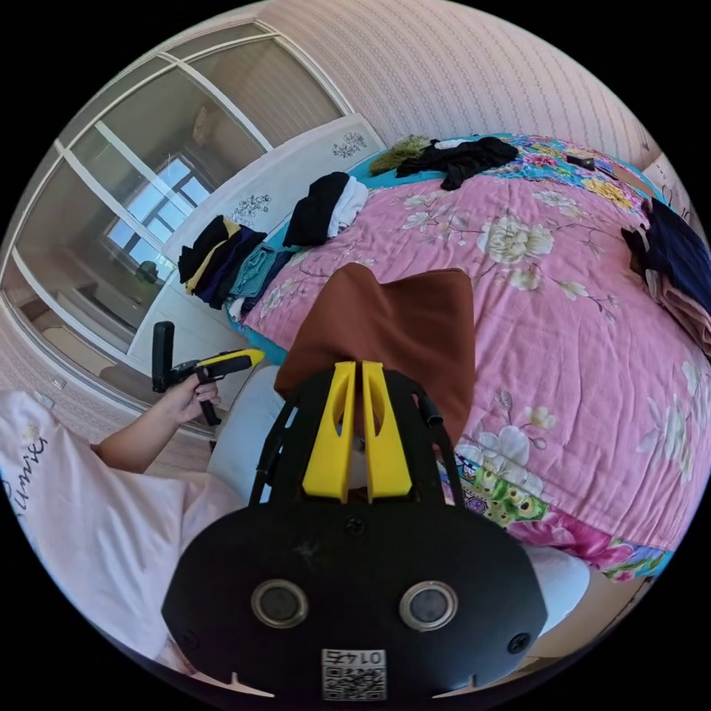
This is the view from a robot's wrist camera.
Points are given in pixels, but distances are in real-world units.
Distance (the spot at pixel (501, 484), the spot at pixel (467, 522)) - 21.3 centimeters.
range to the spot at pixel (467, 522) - 4.2 centimeters.
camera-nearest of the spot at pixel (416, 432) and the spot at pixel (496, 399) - The spot at pixel (416, 432).
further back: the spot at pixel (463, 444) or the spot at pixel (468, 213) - The spot at pixel (468, 213).
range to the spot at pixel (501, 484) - 17.8 centimeters.
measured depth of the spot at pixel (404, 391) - 9.5 centimeters.
